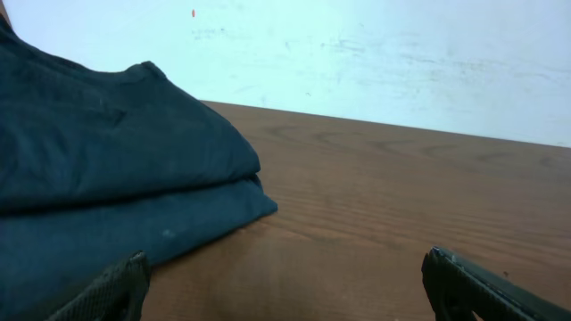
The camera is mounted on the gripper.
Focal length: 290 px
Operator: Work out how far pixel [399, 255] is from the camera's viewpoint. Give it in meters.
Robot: 0.317 m
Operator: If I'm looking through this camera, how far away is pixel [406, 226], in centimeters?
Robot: 35.7 cm
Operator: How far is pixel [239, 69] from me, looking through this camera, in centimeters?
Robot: 56.9 cm
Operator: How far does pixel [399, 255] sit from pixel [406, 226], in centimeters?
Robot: 5.2 cm
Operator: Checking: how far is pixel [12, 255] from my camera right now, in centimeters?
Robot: 17.1 cm
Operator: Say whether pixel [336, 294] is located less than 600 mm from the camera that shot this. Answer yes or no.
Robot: yes
